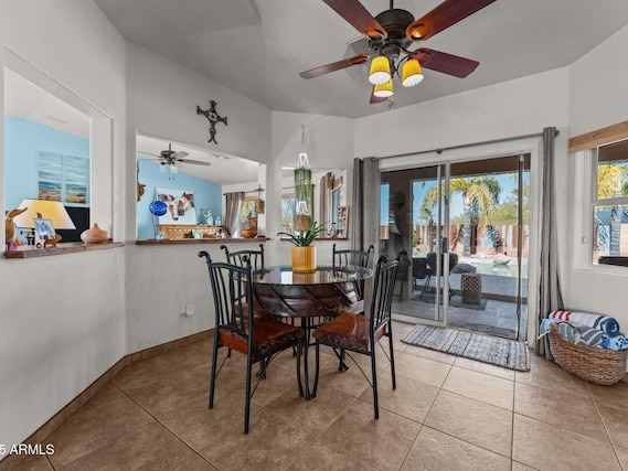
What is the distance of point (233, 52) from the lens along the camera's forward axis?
2632 millimetres

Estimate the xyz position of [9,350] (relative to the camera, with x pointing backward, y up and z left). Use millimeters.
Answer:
(-1507, -571, 1509)

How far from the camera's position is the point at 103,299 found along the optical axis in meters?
2.26

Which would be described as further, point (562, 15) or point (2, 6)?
point (562, 15)

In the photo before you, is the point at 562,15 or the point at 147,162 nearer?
the point at 562,15

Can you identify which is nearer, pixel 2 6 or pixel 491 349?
pixel 2 6

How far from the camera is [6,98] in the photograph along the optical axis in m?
3.32

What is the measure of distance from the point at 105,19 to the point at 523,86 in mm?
3745

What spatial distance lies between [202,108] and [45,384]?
260cm

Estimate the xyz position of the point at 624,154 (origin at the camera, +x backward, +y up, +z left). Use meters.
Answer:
(-2.29, 0.68, -2.63)

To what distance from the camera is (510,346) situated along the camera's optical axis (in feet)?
9.15

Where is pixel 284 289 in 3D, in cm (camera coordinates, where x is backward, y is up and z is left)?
(-183, -34, 18)

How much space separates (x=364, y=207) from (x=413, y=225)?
68cm

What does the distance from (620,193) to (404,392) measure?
248 cm

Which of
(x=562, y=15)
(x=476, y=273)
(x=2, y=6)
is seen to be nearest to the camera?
(x=2, y=6)

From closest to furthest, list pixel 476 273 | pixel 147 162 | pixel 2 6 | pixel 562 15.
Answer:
pixel 2 6
pixel 562 15
pixel 476 273
pixel 147 162

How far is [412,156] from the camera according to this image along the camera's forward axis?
3578 millimetres

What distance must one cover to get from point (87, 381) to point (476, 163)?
4.31 metres

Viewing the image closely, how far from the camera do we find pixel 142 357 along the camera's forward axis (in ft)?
8.72

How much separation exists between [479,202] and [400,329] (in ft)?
6.44

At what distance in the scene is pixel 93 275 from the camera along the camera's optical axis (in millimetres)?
2145

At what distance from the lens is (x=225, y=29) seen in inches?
91.7

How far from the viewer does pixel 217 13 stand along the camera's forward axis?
2162 mm
